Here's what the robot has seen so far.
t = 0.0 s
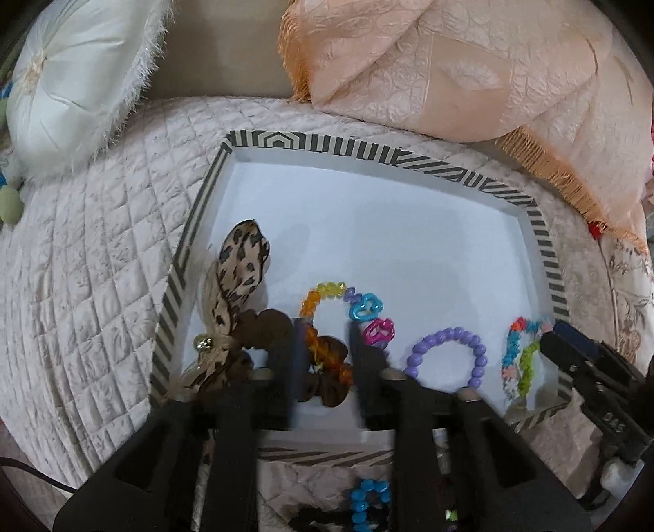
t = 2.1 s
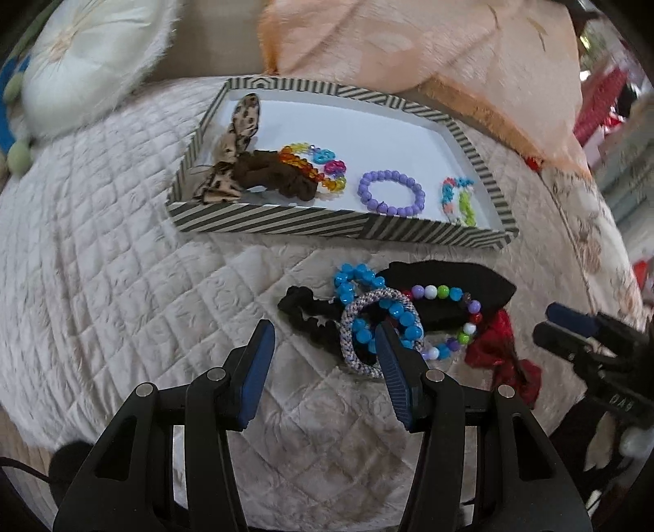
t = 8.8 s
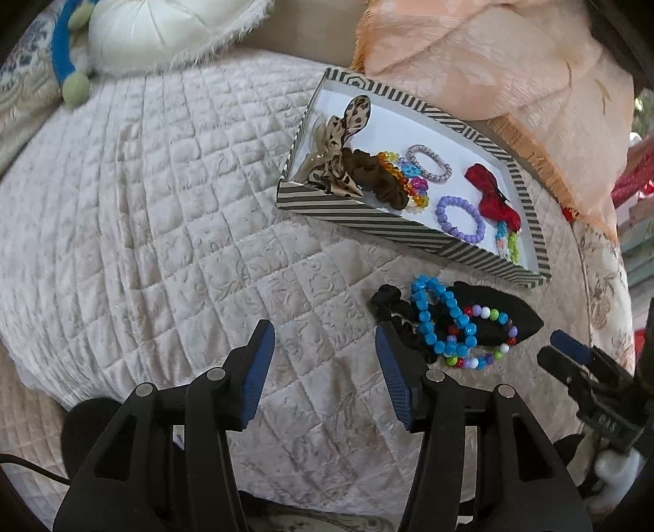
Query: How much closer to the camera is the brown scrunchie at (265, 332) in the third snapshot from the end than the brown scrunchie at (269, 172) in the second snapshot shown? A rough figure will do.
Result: 5 centimeters
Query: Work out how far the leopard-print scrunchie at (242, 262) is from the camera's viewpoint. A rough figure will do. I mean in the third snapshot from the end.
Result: about 13 centimeters
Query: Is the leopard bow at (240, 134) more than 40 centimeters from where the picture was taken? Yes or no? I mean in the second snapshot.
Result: no
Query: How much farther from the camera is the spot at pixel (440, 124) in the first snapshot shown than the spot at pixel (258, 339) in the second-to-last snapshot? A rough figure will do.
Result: 15 centimeters
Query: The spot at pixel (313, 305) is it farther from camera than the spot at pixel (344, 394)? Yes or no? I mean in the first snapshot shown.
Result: yes
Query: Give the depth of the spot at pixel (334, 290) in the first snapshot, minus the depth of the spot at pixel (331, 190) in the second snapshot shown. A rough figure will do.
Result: -4 centimeters
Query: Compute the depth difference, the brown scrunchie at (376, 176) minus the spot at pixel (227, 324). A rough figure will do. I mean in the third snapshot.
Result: about 5 centimeters
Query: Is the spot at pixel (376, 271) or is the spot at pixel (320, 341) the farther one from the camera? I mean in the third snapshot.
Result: the spot at pixel (376, 271)
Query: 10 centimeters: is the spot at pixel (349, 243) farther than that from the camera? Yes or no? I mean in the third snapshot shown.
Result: yes
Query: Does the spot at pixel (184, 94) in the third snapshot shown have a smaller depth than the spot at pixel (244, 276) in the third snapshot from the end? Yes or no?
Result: no
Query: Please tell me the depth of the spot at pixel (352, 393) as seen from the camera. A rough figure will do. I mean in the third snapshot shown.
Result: about 16 centimeters
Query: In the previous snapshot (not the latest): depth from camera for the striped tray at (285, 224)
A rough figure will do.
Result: about 18 centimeters
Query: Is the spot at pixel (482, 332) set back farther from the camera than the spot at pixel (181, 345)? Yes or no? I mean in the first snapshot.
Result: yes
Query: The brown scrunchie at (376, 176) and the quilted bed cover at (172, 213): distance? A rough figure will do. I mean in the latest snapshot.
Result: about 17 centimeters
